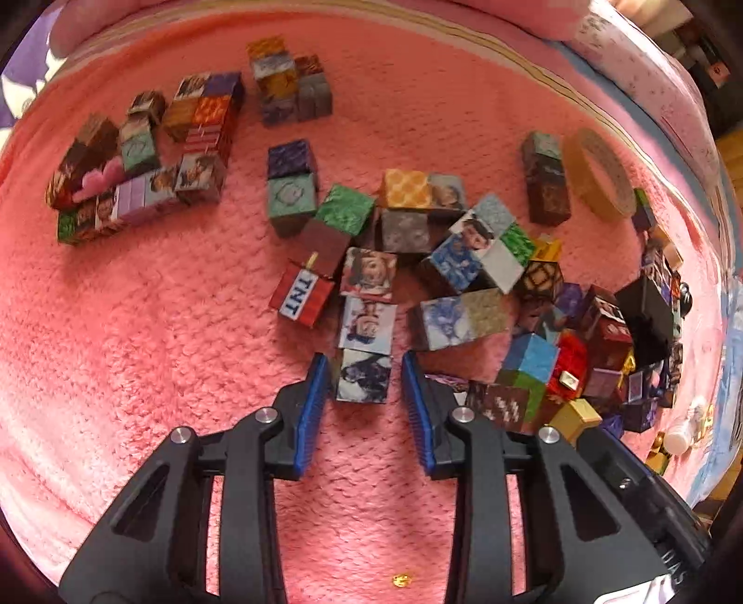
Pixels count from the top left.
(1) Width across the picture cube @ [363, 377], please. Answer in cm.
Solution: roughly 1.9 cm
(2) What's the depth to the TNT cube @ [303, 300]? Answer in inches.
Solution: It's 4.2 in away.
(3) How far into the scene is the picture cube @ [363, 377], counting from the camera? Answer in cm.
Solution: That's 10.3 cm.
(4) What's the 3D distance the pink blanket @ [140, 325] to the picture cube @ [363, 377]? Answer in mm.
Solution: I'd say 115 mm.
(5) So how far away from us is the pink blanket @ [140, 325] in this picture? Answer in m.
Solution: Approximately 0.111 m.
